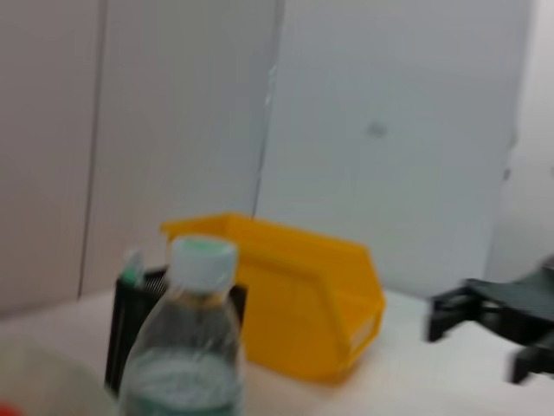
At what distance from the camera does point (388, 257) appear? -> Around 877 millimetres.
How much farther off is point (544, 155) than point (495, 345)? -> Around 1836 millimetres.
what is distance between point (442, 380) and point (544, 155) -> Around 2298 millimetres.
